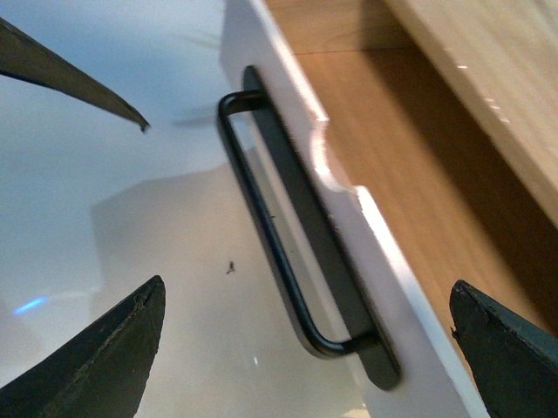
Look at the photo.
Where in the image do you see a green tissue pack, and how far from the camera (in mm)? There isn't a green tissue pack in this view.
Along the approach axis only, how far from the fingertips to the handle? 69 mm
